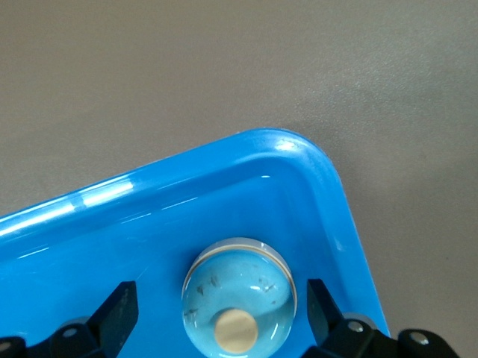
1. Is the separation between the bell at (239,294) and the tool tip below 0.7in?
no
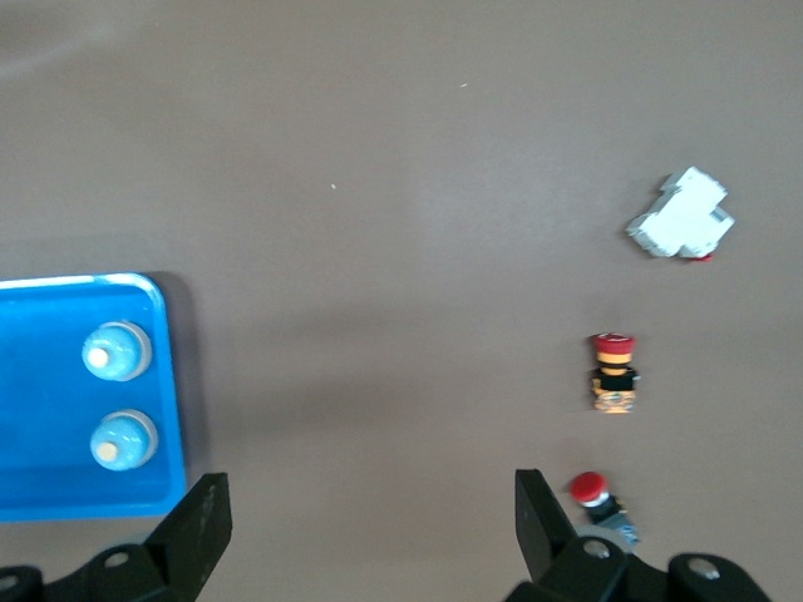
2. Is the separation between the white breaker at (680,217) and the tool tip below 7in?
no
